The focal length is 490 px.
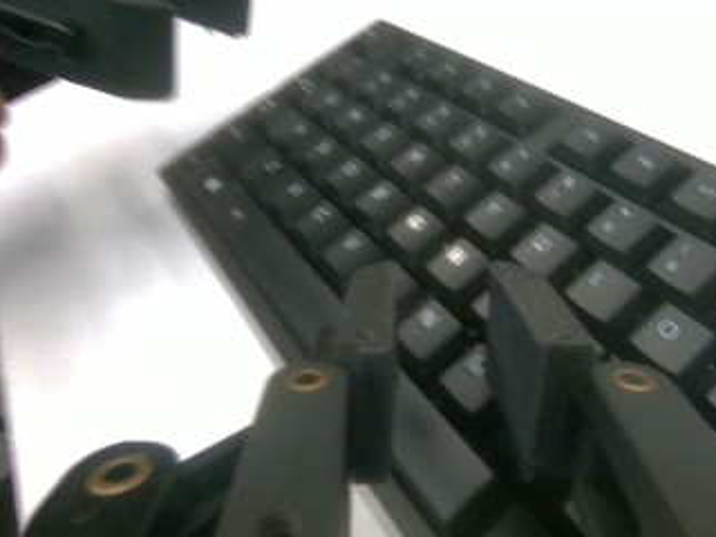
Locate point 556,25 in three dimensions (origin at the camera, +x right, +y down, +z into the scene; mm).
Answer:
(94, -116, 223)

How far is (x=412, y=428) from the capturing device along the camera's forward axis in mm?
114

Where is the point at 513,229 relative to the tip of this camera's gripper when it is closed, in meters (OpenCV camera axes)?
(0.026, -0.018, 0.025)

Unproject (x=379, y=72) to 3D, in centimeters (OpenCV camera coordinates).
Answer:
(0.9, -8.3, 20.5)

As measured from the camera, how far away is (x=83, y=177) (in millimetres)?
261

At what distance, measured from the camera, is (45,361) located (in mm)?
192

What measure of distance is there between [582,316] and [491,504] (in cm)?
5.0

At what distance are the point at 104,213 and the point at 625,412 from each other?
0.783 ft

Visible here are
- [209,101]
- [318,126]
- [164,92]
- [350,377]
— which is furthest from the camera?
[209,101]

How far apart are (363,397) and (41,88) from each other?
36.7 cm

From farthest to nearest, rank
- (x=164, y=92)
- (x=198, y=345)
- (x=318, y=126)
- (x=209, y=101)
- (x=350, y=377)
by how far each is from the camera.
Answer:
(x=209, y=101) → (x=318, y=126) → (x=198, y=345) → (x=164, y=92) → (x=350, y=377)

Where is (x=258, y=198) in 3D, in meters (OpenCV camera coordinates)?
(-0.036, -0.026, 0.185)

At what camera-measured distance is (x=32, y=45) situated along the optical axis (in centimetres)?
11.4

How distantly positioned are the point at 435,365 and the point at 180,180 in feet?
0.46

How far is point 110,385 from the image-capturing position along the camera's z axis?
175mm

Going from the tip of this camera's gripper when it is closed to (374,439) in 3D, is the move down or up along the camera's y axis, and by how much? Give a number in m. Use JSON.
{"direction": "down", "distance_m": 0.019}

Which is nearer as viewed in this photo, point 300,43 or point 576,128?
point 576,128

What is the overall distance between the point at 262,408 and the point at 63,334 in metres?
0.17

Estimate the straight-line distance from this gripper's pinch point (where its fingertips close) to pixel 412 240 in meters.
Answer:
0.04

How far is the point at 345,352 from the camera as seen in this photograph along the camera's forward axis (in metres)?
0.07

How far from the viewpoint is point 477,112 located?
0.570 ft

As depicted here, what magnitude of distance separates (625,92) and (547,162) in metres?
0.07

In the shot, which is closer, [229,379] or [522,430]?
[522,430]

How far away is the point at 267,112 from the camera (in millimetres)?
213

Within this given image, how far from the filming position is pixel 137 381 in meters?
0.17

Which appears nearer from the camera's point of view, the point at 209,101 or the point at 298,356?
the point at 298,356

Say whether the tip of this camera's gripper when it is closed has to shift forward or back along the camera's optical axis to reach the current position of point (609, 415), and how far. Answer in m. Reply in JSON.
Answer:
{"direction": "back", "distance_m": 0.052}
